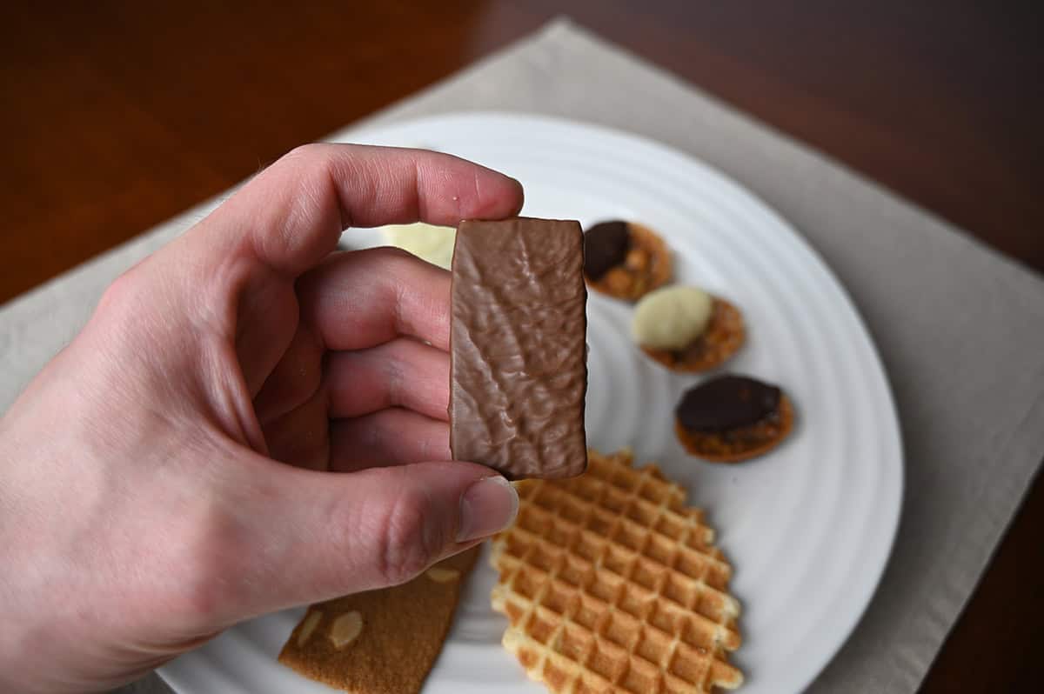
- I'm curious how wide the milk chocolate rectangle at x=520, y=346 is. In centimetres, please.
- 3.4 cm
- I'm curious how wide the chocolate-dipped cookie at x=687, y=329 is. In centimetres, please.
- 2.8 cm
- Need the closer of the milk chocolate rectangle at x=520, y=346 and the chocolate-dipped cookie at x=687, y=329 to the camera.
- the milk chocolate rectangle
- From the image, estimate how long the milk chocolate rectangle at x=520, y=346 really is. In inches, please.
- 2.6 in
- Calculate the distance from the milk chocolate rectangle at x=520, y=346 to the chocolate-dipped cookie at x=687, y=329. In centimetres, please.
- 10.9 cm
